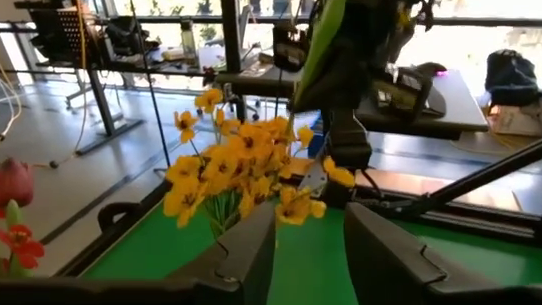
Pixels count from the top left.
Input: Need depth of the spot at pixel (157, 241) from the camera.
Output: 23.6 inches from the camera.
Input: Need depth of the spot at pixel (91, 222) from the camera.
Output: 83.9 inches from the camera.
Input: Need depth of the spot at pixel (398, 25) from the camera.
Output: 12.0 inches from the camera.
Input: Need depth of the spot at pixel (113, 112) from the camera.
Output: 143.0 inches from the camera.
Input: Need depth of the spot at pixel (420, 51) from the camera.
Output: 123.4 inches from the camera.
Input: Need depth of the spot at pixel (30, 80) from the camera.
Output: 171.3 inches from the camera.
